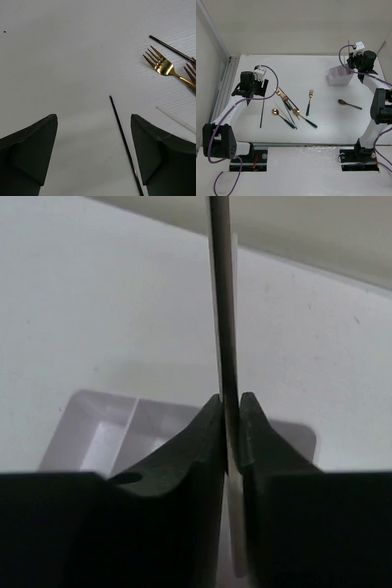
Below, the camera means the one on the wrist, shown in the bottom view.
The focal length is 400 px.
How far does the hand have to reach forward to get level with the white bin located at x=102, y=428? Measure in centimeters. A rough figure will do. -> 7 centimetres
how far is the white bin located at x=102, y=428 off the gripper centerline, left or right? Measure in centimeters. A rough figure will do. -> 11 centimetres left
